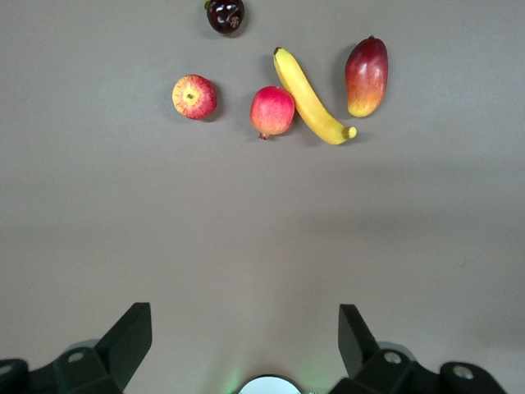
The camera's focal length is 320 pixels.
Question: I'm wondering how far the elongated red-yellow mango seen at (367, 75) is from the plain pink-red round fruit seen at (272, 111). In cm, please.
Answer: 15.8

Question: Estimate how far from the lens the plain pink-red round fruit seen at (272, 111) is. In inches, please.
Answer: 19.8

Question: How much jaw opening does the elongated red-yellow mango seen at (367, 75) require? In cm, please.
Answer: 6.5

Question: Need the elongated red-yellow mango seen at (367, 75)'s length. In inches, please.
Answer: 4.7

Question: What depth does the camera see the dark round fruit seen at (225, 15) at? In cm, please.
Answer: 49.6

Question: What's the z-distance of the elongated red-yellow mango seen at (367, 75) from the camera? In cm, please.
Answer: 49.7

